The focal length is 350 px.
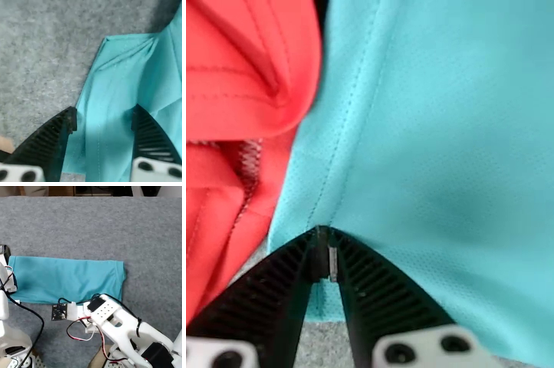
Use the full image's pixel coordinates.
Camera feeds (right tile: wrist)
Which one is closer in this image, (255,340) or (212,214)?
(255,340)

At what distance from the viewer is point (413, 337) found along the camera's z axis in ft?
0.256

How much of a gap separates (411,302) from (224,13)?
0.084 meters

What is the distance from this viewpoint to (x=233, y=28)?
8.2 cm

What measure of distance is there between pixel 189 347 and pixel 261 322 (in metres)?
0.016

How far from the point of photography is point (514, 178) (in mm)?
117

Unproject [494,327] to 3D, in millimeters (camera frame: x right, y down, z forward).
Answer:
(47, 54, 137)

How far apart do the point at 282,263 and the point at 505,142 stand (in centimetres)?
7.8

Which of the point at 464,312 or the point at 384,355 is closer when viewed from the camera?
the point at 384,355

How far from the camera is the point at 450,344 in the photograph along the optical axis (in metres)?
0.080

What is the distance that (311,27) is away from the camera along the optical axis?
0.080 m

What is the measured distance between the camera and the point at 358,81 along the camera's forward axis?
97mm

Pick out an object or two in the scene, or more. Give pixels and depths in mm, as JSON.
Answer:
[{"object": "red shirt", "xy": [188, 115], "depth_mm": 81}]

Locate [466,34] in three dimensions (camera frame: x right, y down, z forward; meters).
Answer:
(0.026, -0.041, 0.097)

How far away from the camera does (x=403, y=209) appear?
0.122 meters

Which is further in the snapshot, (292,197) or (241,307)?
(292,197)

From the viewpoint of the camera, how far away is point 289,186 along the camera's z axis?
0.108 metres
